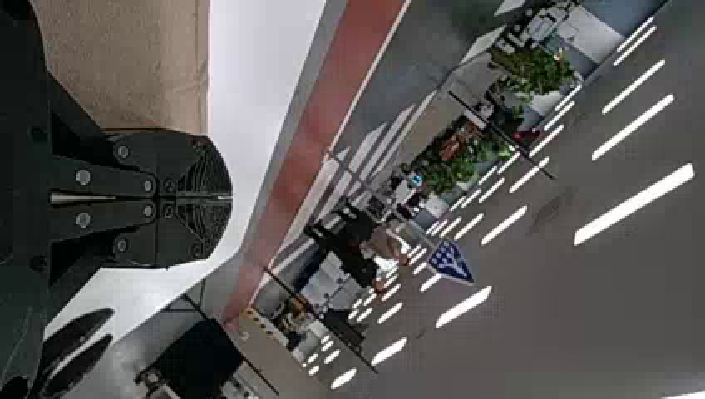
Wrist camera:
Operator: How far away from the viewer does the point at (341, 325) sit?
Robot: About 555.1 centimetres from the camera.
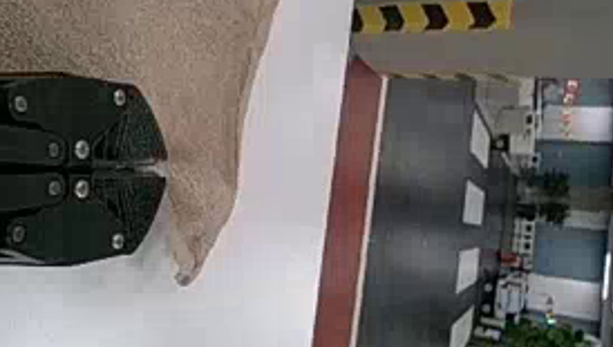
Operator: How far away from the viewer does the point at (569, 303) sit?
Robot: About 1404.2 centimetres from the camera.
